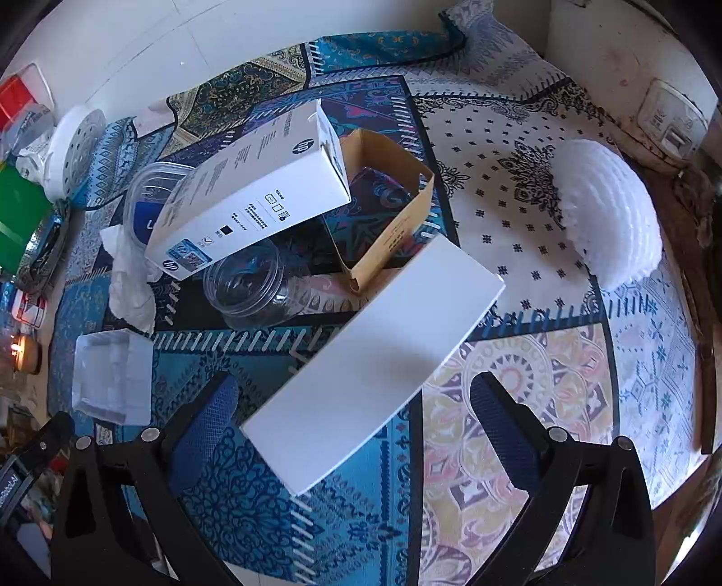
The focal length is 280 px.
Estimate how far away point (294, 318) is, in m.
0.166
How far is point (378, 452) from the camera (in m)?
0.129
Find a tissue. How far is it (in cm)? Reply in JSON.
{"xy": [131, 302], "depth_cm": 16.0}
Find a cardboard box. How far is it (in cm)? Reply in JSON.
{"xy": [282, 173], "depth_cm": 9.9}
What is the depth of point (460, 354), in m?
0.140
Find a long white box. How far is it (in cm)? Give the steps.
Location: (367, 373)
Edge pixels: (341, 330), (409, 399)
Apparent size = √((409 - 341)² + (399 - 330)²) = 97 px
Real size ≈ 4.8 cm
Distance = focal length × real size / apparent size = 280 × 4.8 / 97 = 13.9 cm
